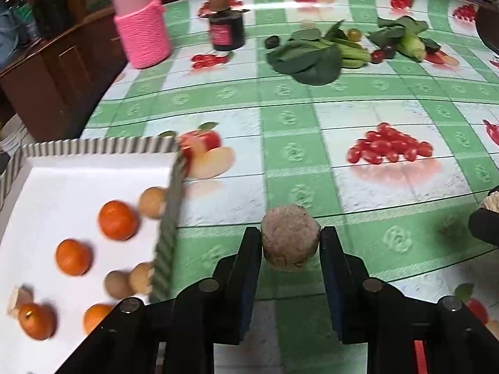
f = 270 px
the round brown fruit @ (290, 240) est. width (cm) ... 2.6
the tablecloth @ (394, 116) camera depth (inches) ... 11.1
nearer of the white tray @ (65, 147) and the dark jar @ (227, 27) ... white tray
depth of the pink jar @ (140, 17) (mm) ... 306
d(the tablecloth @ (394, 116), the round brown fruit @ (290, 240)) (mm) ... 224
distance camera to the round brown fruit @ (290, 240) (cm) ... 11.2
